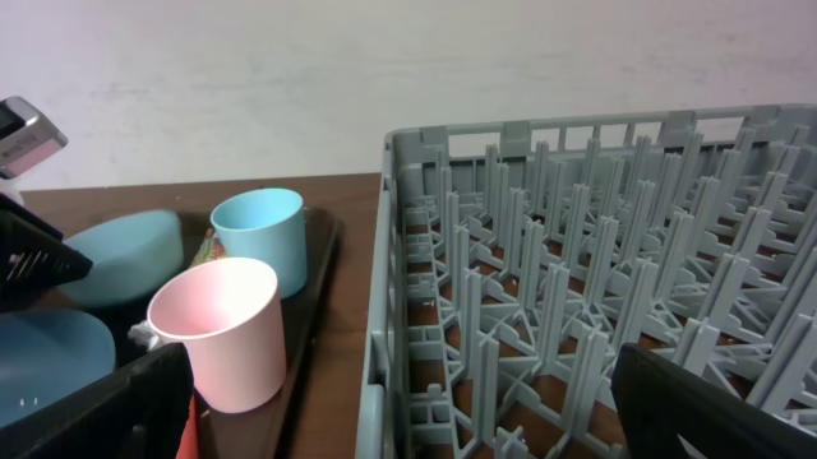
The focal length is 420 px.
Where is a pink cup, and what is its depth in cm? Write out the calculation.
Location: (213, 310)
Endpoints: (191, 270), (278, 390)
Apparent size = √((278 − 191)² + (390 − 270)²) = 148 px
Physical size ≈ 10.0 cm
Depth = focal length × physical size / apparent size = 420 × 10.0 / 148 = 28.4 cm
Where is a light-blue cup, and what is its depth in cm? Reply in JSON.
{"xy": [248, 214], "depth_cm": 37.7}
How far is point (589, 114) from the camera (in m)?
0.57
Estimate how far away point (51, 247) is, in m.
0.28
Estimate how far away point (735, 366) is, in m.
0.27
